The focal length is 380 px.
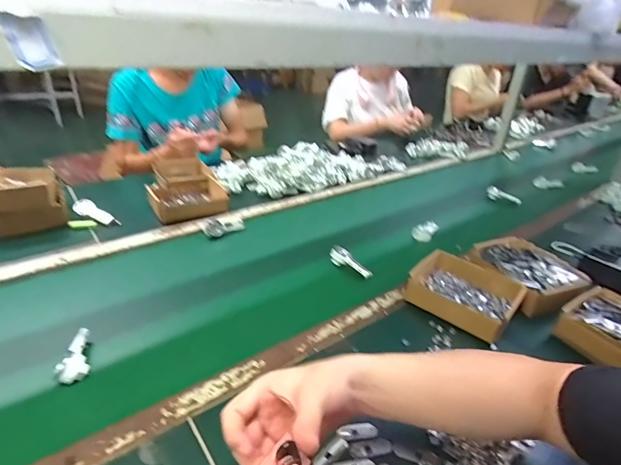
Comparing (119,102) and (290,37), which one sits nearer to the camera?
(290,37)

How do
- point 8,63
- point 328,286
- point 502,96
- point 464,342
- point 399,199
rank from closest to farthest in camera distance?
point 8,63, point 464,342, point 328,286, point 399,199, point 502,96

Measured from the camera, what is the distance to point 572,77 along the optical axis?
7.661 feet

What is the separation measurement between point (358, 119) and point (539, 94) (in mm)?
1407

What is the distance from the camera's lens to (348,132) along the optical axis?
159.8 centimetres

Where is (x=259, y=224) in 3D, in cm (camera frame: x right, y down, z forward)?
(-12.7, -2.0, 93.6)

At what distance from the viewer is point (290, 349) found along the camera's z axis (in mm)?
569

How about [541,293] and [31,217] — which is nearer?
[541,293]

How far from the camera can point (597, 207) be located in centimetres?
111.8

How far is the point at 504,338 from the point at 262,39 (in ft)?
1.903

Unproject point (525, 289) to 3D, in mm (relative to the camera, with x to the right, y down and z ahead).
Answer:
(376, 99, 665)

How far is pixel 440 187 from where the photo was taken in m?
1.192

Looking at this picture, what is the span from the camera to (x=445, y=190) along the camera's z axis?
1187 mm

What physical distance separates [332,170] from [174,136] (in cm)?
48.7

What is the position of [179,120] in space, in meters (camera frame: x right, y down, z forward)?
(-0.459, -0.393, 1.325)

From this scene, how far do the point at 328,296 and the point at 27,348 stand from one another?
503 millimetres

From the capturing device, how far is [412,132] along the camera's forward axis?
1.623 m

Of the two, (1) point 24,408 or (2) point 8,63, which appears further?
(1) point 24,408

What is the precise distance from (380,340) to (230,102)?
1132 millimetres

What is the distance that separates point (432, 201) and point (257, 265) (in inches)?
25.96

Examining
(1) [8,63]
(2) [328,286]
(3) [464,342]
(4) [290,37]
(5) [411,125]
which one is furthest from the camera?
(5) [411,125]

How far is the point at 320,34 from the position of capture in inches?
15.72

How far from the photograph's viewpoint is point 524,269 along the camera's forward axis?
72.1cm
